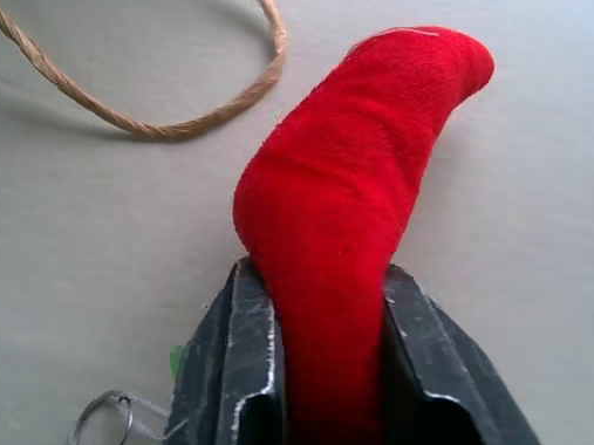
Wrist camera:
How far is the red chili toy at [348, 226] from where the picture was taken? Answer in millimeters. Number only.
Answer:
73
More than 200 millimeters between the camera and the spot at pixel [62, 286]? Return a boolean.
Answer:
False
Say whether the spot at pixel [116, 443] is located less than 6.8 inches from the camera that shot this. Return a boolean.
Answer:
True
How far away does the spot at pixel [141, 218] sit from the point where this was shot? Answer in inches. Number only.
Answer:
4.6
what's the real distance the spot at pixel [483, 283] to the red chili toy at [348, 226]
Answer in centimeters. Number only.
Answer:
6.2
